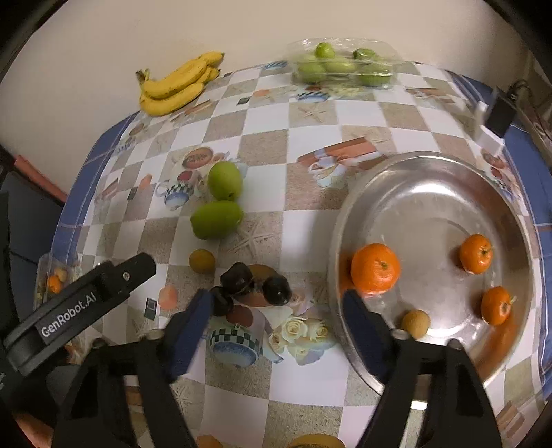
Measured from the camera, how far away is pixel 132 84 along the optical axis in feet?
1.204

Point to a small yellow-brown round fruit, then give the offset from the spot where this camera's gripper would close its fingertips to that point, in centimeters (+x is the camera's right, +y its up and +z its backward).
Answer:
[202, 261], offset (-7.0, 1.3, -6.4)

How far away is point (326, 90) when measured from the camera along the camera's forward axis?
0.886 feet

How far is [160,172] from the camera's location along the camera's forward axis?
0.292 m

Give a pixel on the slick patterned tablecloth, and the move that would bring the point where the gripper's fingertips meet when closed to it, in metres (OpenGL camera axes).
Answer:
(311, 114), offset (0.049, 0.207, -0.126)

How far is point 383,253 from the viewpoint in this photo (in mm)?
144

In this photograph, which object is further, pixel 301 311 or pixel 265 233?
pixel 265 233

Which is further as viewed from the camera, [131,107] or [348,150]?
[131,107]

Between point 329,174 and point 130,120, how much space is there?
60.2cm

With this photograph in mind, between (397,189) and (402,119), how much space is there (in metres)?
0.134

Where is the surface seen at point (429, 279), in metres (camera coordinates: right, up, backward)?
(0.141, -0.039, -0.154)

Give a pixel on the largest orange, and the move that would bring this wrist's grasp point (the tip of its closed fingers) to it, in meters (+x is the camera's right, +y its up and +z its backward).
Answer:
(375, 268), offset (0.072, 0.014, -0.012)

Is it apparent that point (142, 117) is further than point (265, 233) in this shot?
Yes

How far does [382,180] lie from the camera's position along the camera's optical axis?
0.567 feet

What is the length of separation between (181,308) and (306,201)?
17.4 centimetres

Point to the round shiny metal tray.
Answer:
(348, 221)

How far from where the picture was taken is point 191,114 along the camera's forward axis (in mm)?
333

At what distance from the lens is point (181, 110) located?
360 mm

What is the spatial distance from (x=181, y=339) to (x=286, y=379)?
128 millimetres

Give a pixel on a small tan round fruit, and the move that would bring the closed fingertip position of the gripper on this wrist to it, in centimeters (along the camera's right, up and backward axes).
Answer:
[416, 323], offset (11.0, -3.1, 0.0)

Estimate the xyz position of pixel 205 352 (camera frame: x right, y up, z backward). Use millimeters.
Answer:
(-69, -114, -179)

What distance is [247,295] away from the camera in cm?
19.2
